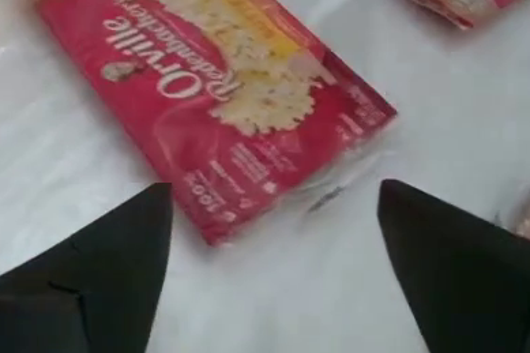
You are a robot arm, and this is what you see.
The arm brings its fingertips to the packet near [247, 111] by translating the gripper 0.6 cm to the left, 0.0 cm up and 7.5 cm forward.
